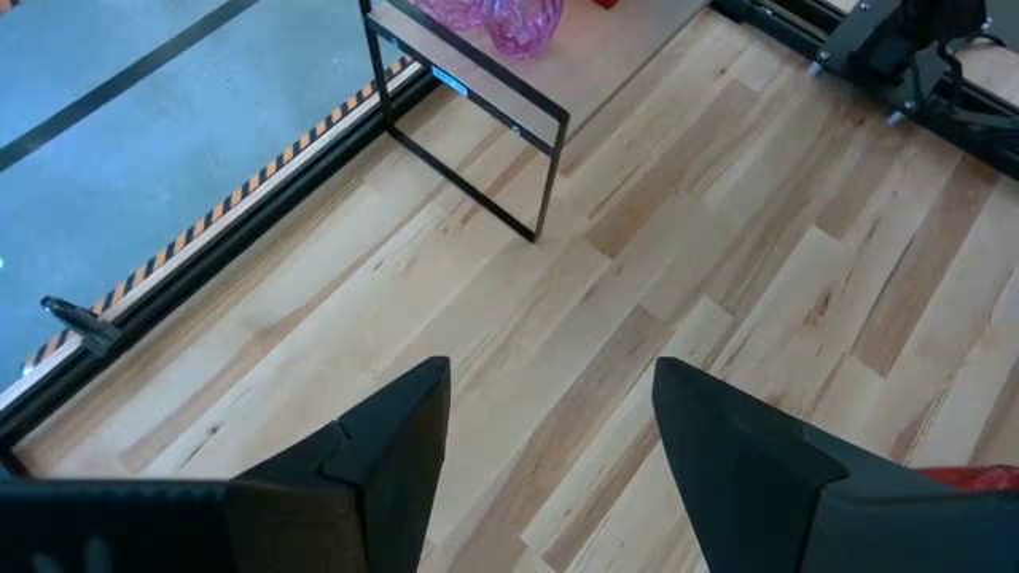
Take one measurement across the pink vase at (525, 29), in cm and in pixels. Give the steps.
Real span ≈ 5.1 cm
Endpoints: (488, 29), (554, 29)
Apparent span = 554 − 488 = 66 px
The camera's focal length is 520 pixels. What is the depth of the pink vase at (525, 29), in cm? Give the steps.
Distance = focal length × real span ÷ apparent span = 520 × 5.1 ÷ 66 = 40.2 cm
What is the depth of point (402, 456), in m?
0.073
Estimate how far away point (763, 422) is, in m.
0.075
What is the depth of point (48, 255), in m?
1.383
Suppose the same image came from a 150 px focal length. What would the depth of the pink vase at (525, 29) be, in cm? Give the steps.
Distance = focal length × real span ÷ apparent span = 150 × 5.1 ÷ 66 = 11.6 cm
